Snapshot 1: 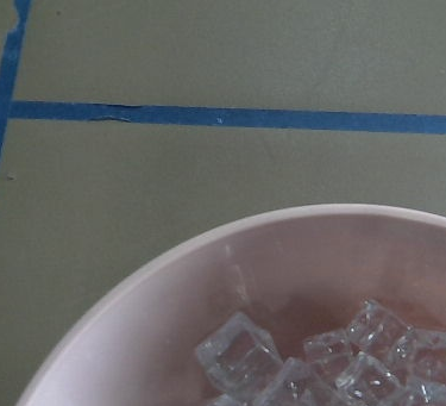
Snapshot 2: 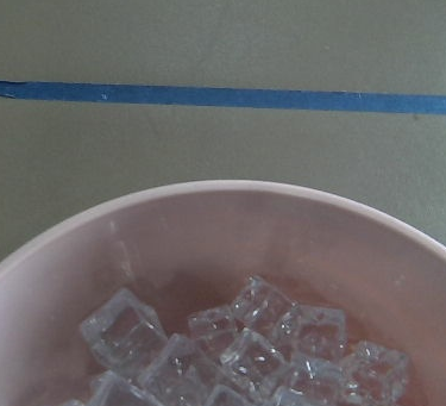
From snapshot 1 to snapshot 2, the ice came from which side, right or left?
right
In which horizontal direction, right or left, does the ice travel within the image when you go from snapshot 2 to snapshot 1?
right
